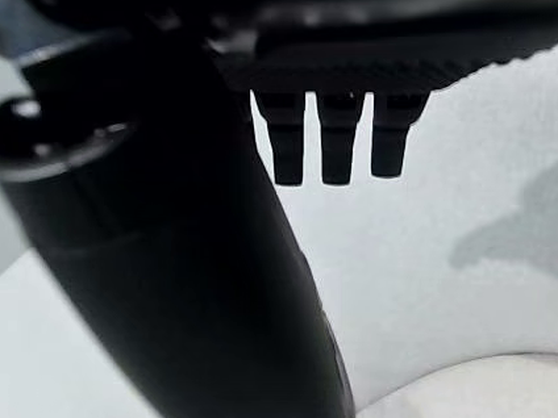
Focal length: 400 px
Q1. Work out which of point column 5, row 213 and point column 403, row 86 is closer to the camera. Return JSON.
A1. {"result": "point column 403, row 86"}

Q2. depth of point column 459, row 55
Report lengths in mm. Return JSON.
A2. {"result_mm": 68}

Q3. Quick one: depth of point column 465, row 104 in mm? Return JSON.
A3. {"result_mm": 284}

Q4. What's the camera's distance to point column 379, row 193 in mm? Return JSON.
A4. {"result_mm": 353}

Q5. Which is closer to the camera if you compare point column 37, row 103 and point column 463, row 347? Return JSON.
A5. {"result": "point column 37, row 103"}

Q6. Taking depth into account, what's the distance between point column 37, row 103 and point column 5, row 213 in mm? Return JSON.
A6. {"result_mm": 593}

